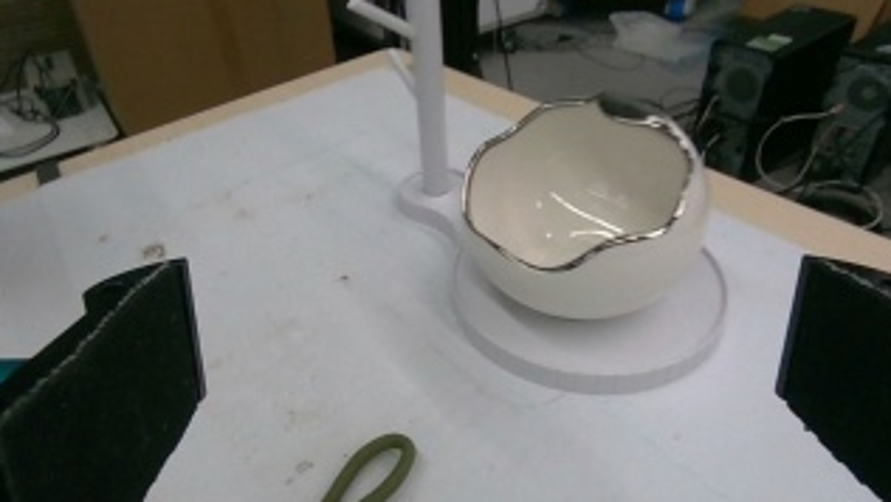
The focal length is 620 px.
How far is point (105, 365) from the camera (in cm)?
6.6
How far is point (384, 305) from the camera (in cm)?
39.4
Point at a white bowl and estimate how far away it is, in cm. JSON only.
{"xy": [587, 193], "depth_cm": 37.5}
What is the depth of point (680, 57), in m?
2.297
